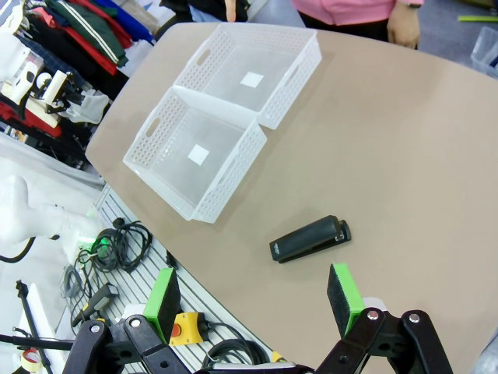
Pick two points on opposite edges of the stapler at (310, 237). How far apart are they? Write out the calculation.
Real span ≈ 12.1 cm
Opposite edges: (271, 251), (347, 225)
Span in pixels = √((347 − 271)² + (251 − 225)²) = 80 px
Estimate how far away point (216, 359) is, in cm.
55.1
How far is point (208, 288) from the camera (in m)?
0.490
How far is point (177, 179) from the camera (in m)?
0.616
